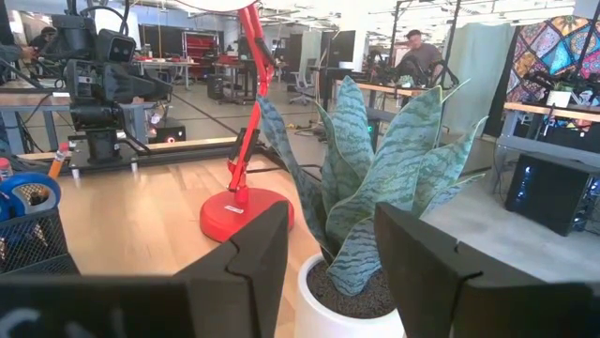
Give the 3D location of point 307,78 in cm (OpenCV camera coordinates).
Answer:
(11.7, -134.5, 449.3)

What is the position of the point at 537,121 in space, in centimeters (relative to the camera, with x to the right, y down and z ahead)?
(233.8, -47.1, 295.5)

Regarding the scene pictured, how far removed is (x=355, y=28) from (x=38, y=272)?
4225 millimetres

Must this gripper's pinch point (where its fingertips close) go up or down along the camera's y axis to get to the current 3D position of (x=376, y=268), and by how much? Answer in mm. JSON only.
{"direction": "down", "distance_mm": 62}

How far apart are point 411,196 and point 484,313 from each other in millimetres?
148

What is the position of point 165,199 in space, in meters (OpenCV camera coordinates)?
(-0.245, 0.054, 0.556)

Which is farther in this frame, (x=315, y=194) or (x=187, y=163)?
(x=187, y=163)

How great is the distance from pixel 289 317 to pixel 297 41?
445.3cm

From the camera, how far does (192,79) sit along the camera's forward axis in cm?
480.2

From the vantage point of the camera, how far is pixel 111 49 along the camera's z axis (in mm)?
519

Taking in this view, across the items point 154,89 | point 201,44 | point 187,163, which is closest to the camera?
point 154,89

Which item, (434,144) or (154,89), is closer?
(434,144)

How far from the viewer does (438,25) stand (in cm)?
379.6

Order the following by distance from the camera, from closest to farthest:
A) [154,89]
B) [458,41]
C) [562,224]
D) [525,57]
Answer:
[154,89] < [562,224] < [525,57] < [458,41]

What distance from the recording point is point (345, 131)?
220 mm

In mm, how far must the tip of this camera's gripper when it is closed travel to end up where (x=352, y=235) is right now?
103

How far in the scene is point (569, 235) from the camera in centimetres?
251.0

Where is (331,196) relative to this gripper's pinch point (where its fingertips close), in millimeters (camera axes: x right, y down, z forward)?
(15, 3, 136)

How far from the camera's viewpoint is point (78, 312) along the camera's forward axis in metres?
0.03

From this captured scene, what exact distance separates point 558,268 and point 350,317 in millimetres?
2587

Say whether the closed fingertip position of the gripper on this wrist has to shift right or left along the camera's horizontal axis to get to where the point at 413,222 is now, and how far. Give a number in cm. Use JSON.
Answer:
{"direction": "right", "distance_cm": 2.3}

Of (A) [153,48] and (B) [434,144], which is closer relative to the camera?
(B) [434,144]

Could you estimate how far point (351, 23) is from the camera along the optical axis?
3.91m

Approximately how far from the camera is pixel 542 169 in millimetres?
2638

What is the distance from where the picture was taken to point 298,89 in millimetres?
4487

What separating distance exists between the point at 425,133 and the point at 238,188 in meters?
0.38

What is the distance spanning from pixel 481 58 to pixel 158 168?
4691 mm
